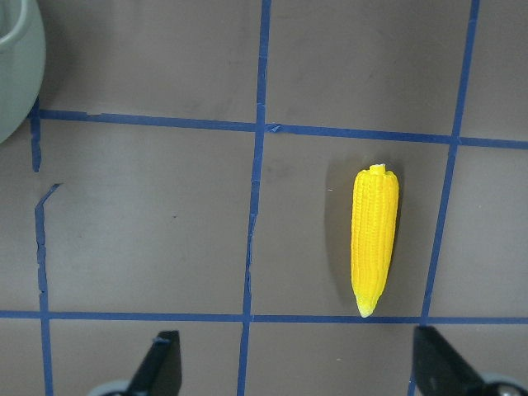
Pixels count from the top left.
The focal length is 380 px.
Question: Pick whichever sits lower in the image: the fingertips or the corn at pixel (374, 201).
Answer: The fingertips are lower in the image.

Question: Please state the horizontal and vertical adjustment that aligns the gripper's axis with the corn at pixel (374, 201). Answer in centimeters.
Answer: Shift 10.7 cm to the right and 2.7 cm up.

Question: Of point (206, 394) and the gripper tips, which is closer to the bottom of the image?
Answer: Point (206, 394) is closer to the bottom edge than the gripper tips.

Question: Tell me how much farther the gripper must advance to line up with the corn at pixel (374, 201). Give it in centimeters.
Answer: 27.1 cm from the fingertips.

